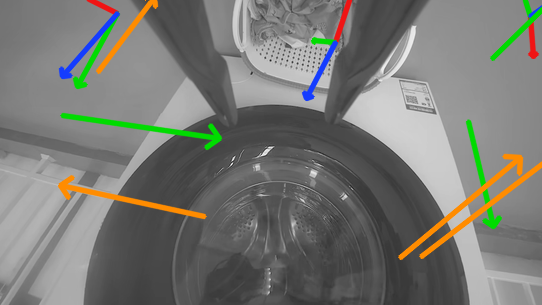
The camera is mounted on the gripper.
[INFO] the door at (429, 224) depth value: 12.1 in
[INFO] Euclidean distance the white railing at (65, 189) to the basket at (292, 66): 58.2 in
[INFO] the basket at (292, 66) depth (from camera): 20.0 in
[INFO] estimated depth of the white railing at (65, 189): 49.6 in
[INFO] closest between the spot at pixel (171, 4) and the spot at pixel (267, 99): The spot at pixel (171, 4)
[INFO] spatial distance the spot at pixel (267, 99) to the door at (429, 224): 14.5 in
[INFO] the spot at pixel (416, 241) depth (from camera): 12.0 in
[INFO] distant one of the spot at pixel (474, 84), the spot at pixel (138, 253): The spot at pixel (474, 84)
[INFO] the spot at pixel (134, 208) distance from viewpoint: 12.1 in
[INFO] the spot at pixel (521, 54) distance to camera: 17.8 in
